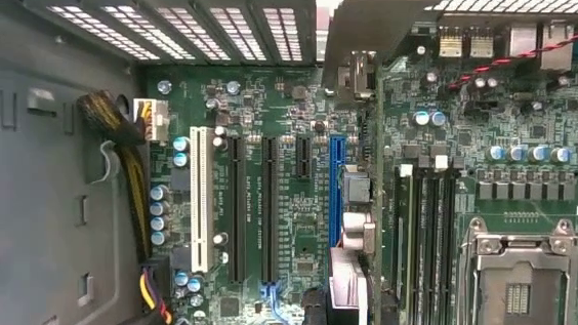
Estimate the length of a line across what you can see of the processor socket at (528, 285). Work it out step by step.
Physical size: about 6.6 cm
Endpoints: (474, 284), (576, 287)
Size in the image = sqrt((576 - 474)^2 + (287 - 284)^2) = 102 px
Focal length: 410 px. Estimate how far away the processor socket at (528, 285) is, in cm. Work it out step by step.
Depth = focal length * physical size / size in the image = 410 * 6.6 / 102 = 26.5 cm
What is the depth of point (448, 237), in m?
0.247
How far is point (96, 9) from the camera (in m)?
0.150
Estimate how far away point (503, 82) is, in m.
0.243
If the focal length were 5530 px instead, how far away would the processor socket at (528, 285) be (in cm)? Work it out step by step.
Depth = focal length * physical size / size in the image = 5530 * 6.6 / 102 = 357.8 cm
